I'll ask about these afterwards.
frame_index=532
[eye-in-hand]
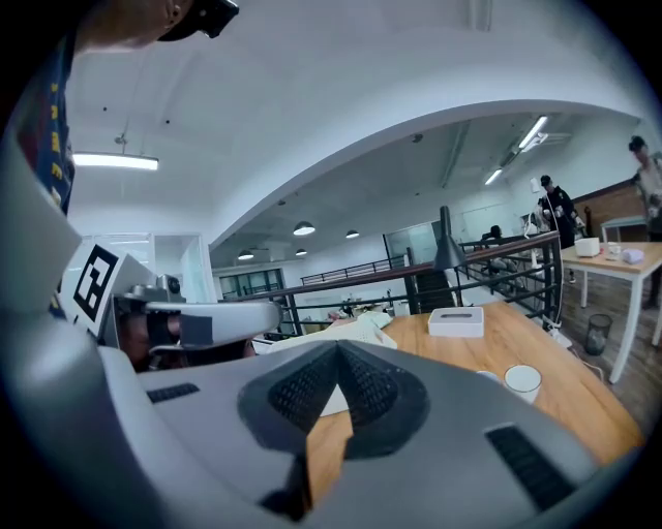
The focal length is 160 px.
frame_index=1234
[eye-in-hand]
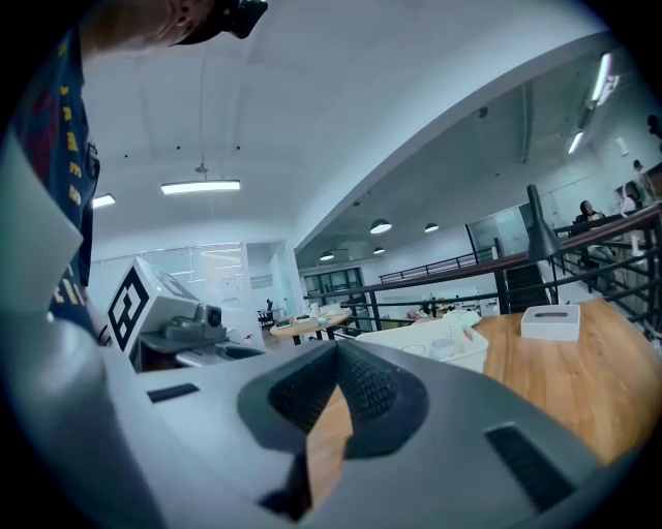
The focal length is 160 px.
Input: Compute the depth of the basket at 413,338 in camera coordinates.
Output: 1.6ft.
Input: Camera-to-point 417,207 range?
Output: 16.2ft.
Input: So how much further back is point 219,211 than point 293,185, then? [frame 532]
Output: 2.5ft.
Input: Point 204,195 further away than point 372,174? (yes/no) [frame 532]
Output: No.
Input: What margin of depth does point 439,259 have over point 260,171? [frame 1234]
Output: 9.5ft.
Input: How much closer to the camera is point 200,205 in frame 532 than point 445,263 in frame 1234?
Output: 9.7ft.
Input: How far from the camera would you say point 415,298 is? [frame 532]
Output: 3.6ft.
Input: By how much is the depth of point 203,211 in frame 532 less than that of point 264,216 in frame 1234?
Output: 2.6ft.
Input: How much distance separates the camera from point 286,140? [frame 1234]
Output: 7.1ft.
